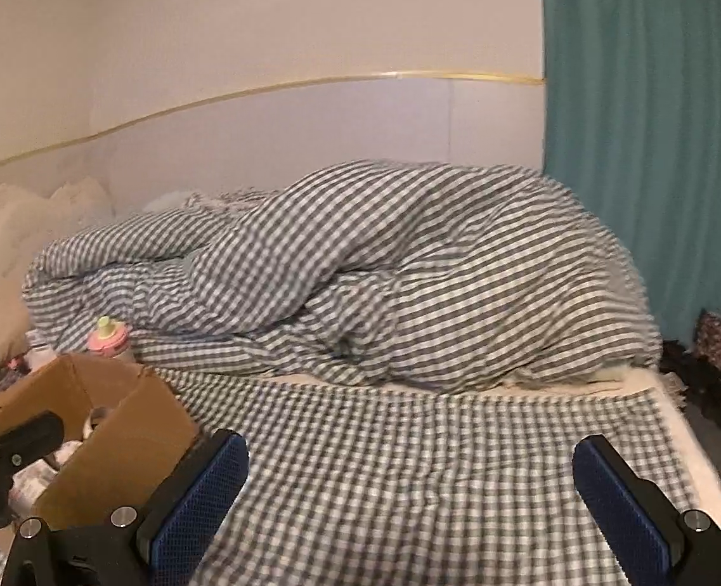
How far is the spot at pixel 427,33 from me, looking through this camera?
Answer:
roughly 114.0 centimeters
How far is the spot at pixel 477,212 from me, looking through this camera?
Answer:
roughly 62.2 centimeters
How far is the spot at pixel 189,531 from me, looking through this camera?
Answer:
roughly 7.5 centimeters
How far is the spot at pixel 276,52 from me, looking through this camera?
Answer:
roughly 127.7 centimeters
